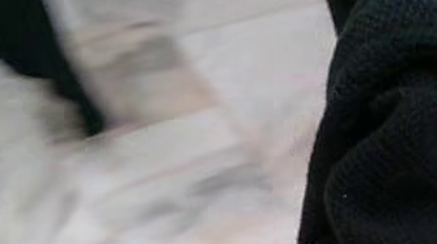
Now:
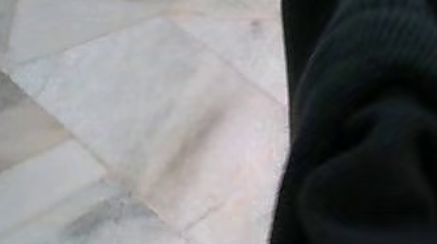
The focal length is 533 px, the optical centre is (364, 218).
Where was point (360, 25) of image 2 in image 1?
on the gripper
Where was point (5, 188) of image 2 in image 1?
[151, 140]
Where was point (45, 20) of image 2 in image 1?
out of view
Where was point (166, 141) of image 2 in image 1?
[299, 122]
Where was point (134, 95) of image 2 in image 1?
[278, 74]
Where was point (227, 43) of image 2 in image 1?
hidden
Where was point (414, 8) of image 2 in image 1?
on the gripper
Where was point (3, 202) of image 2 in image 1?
[147, 153]
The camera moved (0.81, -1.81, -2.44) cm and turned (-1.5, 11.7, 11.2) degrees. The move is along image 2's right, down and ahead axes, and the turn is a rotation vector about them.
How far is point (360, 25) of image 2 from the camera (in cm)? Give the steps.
Same point in image 1: it moves with the camera, so can't triangulate
Estimated depth ≈ 7.6 cm
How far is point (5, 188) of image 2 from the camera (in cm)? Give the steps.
Same point in image 1: (151, 140)
Lens distortion: too large to triangulate
Estimated depth ≈ 91.6 cm
